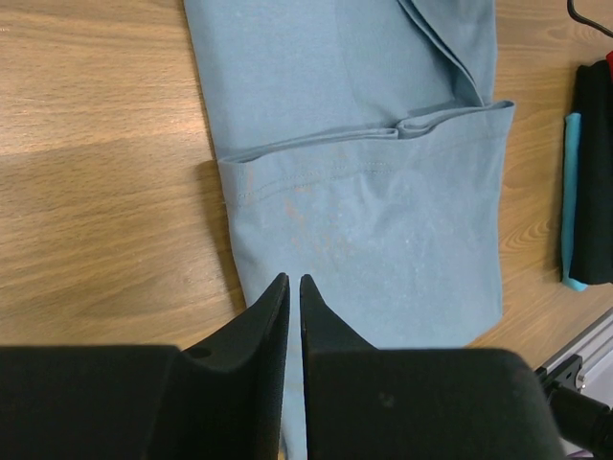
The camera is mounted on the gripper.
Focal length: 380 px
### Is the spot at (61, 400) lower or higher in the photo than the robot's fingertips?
lower

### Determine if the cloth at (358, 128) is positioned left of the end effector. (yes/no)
no

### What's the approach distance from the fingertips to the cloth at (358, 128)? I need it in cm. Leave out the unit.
13.8

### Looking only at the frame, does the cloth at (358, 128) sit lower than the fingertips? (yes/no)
no

